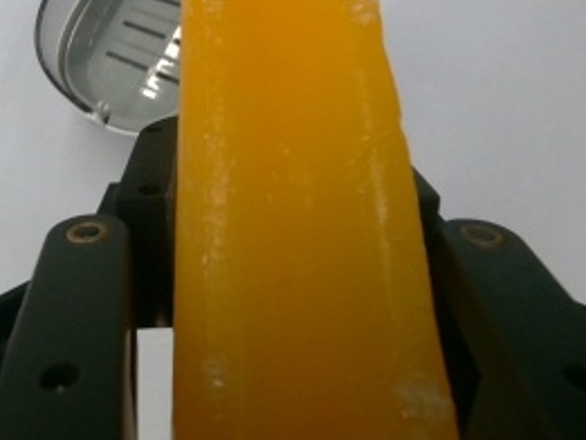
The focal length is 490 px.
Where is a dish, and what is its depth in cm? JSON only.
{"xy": [115, 25], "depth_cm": 22.5}
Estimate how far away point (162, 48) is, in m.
0.212
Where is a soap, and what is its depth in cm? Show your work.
Pixel: (288, 180)
Edges: (178, 170), (411, 170)
Span in pixels = 411 - 178 = 233 px
True span ≈ 3.6 cm
Depth = focal length · true span / span in pixels = 490 · 3.6 / 233 = 7.6 cm
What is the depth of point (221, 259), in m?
0.070
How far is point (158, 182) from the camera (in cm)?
8.9
